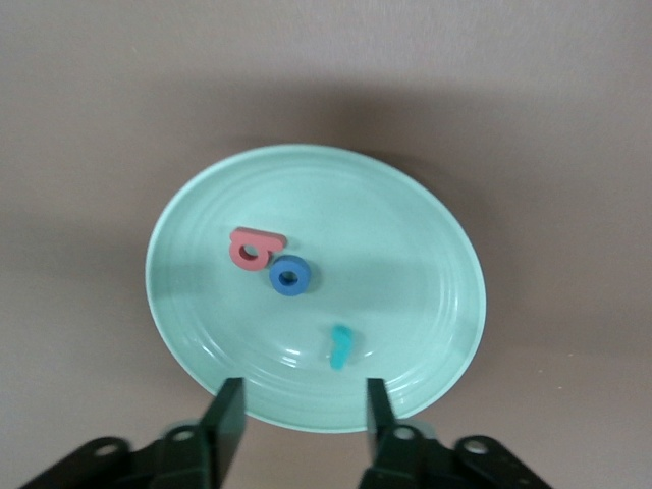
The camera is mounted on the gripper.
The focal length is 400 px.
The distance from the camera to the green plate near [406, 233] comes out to 22.2 centimeters.
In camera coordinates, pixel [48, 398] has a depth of 33.4 centimeters.
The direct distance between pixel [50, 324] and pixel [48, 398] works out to 8.7 centimeters.
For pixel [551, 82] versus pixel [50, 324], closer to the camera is pixel [551, 82].
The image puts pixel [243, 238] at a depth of 23.2 centimeters.
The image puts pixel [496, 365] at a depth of 26.4 centimeters.
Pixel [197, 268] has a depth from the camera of 24.4 centimeters.
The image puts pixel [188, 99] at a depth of 20.9 centimeters.
